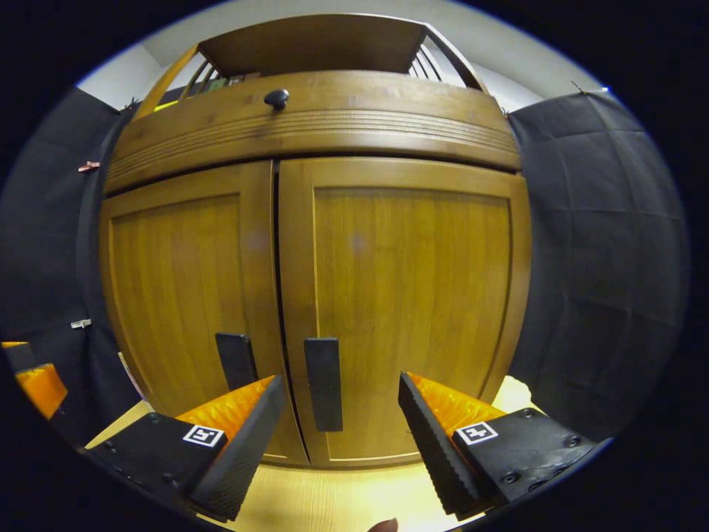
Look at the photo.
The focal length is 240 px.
**Question:** Let me know the depth of pixel (159, 333). Report lengths in inches.
**Answer:** 8.1 in

**Question:** how far away is pixel (332, 131) from the camera in this shot
Report lengths in inches.
**Answer:** 7.8 in

**Question:** How far away from the viewer does pixel (314, 271) sit? Report lengths in inches.
**Answer:** 8.2 in

